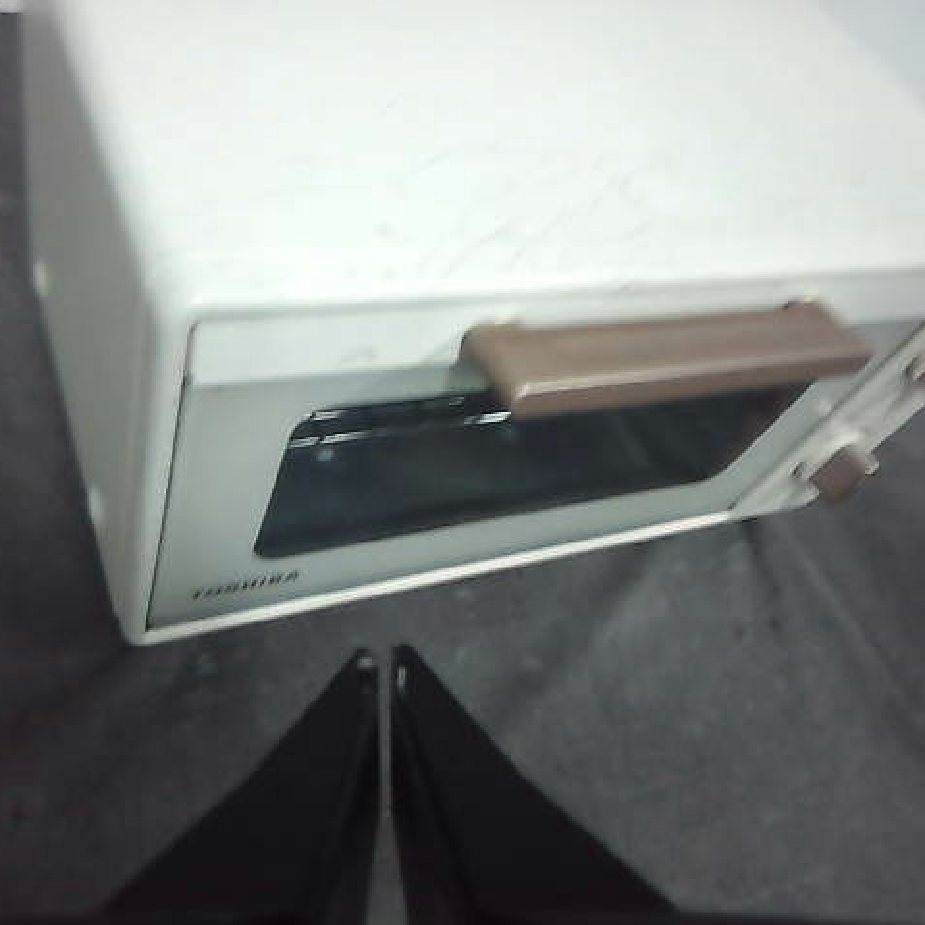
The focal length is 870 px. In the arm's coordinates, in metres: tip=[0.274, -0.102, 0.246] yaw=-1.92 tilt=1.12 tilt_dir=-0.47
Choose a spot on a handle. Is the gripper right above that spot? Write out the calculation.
Handle: at (546, 370)
Where the gripper would land: below the image
Gap right in the image ≈ 0.048 m
Gap up in the image ≈ 0.099 m
Image right, in the arm's axes = (cos(yaw), sin(yaw)) = (cos(-1.92), sin(-1.92)) = (-0.342, -0.940)
Image up, in the arm's axes = (-sin(yaw), cos(yaw)) = (0.940, -0.342)
Move = gap right · image right + gap up · image up = 0.048 · (-0.342, -0.940) + 0.099 · (0.940, -0.342) = (0.077, -0.079) m
Goal = tip + move = (0.274, -0.102) + (0.077, -0.079) = (0.351, -0.181) m
Distance to move = √(0.077² + (-0.079)²) = 0.110 m
Lined up (within 0.02 m)? 0.110 ≥ 0.02, so no
